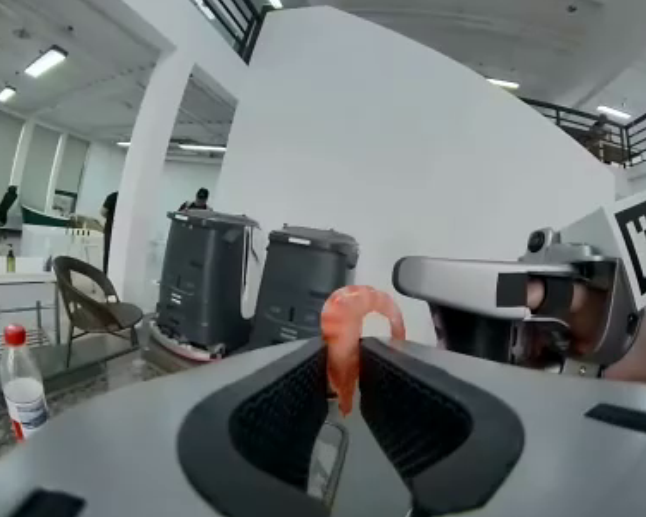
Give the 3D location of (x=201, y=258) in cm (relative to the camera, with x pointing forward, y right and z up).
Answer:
(167.3, -80.6, -1.5)

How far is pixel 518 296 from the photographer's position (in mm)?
126

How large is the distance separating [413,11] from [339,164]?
480.9 centimetres

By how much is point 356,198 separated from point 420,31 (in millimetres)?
5359

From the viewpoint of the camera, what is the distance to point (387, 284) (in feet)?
7.147

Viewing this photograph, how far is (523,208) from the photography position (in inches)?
72.44

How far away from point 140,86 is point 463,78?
3719 mm

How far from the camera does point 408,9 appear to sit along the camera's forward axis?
3725mm

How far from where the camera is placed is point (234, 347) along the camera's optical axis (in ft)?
6.479

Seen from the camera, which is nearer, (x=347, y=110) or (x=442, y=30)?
(x=347, y=110)

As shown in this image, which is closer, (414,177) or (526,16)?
(414,177)

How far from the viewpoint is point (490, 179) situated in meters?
1.892

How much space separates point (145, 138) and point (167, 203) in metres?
4.683

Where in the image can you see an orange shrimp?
(354, 323)

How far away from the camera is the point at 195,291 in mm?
1697

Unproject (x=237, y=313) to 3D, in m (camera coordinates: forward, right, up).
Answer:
(1.968, -0.646, -0.428)

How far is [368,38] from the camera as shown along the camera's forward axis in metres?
2.043

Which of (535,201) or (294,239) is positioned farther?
(535,201)
